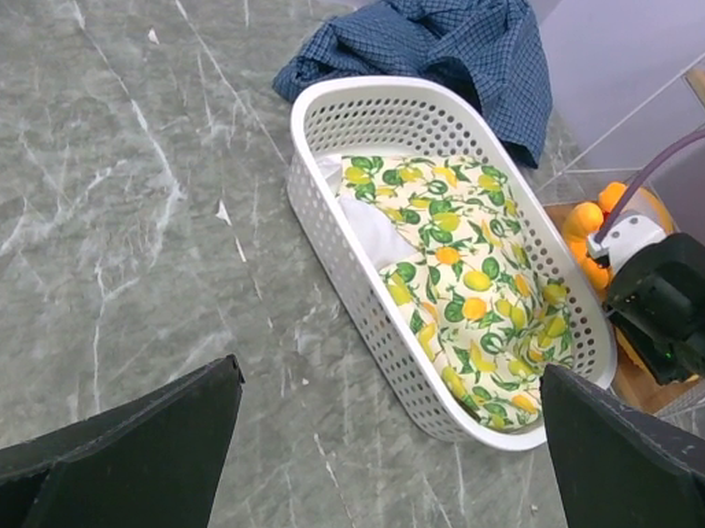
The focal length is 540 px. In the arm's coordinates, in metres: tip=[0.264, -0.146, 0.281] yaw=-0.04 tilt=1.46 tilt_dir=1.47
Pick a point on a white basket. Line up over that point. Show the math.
White basket: at (387, 115)
Where the gripper would land: (192, 525)
Gap right in the image ~ 0.088 m
Gap up in the image ~ 0.391 m
Image right, in the arm's axes = (cos(yaw), sin(yaw)) = (cos(-0.04), sin(-0.04)) = (0.999, -0.040)
Image up, in the arm's axes = (-sin(yaw), cos(yaw)) = (0.040, 0.999)
Move = gap right * image right + gap up * image up = 0.088 * (0.999, -0.040) + 0.391 * (0.040, 0.999) = (0.104, 0.387) m
New position = tip + move = (0.264, -0.146) + (0.104, 0.387) = (0.368, 0.241) m
Distance to move = sqrt(0.104**2 + 0.387**2) = 0.401 m
Lined up before the move (within 0.02 m)? 0.401 >= 0.02, so no
